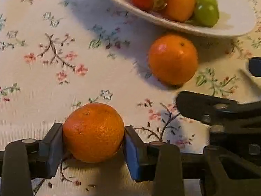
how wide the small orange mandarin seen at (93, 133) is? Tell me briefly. 33mm wide.
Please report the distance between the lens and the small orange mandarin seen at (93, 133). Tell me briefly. About 132mm from the camera.
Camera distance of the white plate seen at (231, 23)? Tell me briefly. Depth: 251mm.
